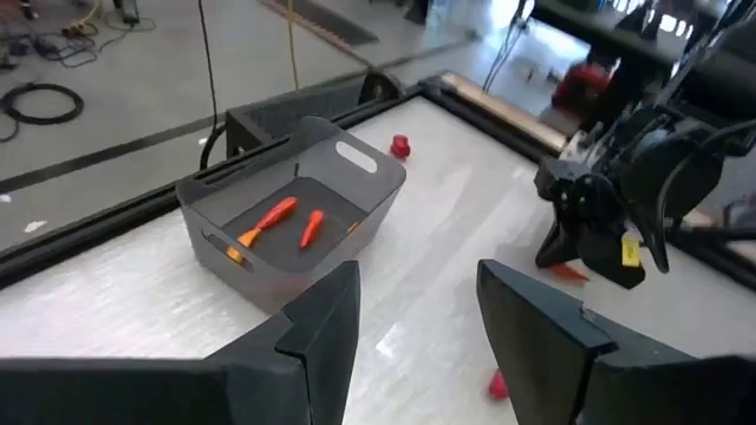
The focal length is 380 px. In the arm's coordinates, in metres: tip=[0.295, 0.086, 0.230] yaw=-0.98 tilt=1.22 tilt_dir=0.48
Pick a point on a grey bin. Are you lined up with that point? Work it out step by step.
Grey bin: pixel (300, 211)
Spot straight below the gripper: below the picture
Error right in the picture ≈ -0.042 m
Error up in the picture ≈ 0.262 m
Picture right, in the arm's axes = (cos(yaw), sin(yaw)) = (cos(-0.98), sin(-0.98)) = (0.557, -0.830)
Picture up, in the arm's axes = (-sin(yaw), cos(yaw)) = (0.830, 0.557)
Move = error right × picture right + error up × picture up = -0.042 × (0.557, -0.830) + 0.262 × (0.830, 0.557) = (0.194, 0.181) m
Target = tip + move = (0.295, 0.086) + (0.194, 0.181) = (0.489, 0.267) m
Distance to move = √(0.194² + 0.181²) = 0.265 m
Lined up (within 0.02 m)? 0.265 ≥ 0.02, so no
